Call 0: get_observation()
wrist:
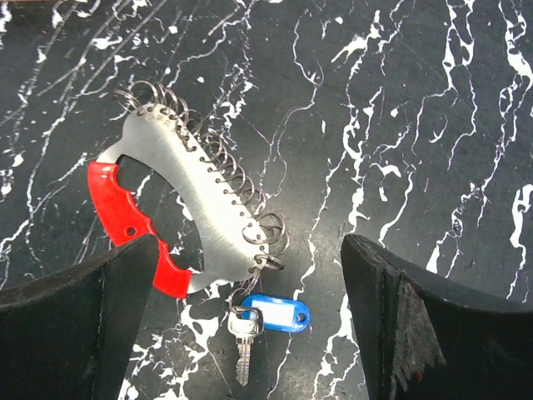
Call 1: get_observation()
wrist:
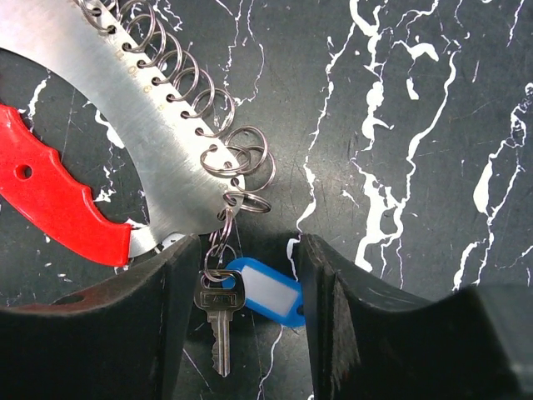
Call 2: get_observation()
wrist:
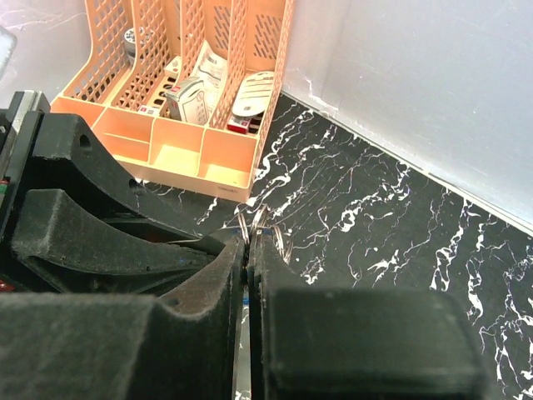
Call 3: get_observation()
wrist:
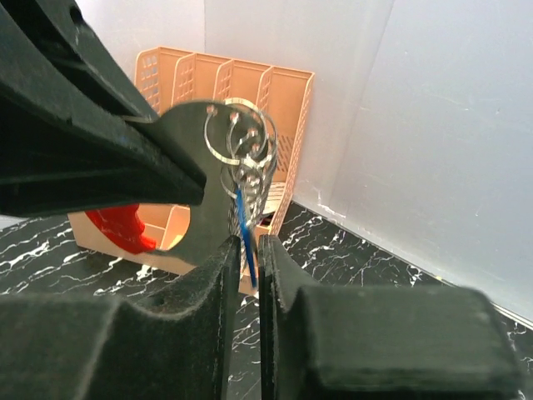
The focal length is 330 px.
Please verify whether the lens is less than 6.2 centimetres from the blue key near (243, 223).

no

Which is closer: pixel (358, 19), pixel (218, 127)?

pixel (218, 127)

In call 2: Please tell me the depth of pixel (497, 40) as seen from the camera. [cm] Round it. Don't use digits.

forty-four centimetres

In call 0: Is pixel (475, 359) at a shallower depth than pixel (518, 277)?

yes

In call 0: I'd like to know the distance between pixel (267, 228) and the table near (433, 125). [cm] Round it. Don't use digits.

sixteen centimetres

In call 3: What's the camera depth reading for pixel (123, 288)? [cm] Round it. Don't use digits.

fifty centimetres

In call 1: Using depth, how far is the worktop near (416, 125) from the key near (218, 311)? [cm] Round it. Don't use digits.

thirteen centimetres

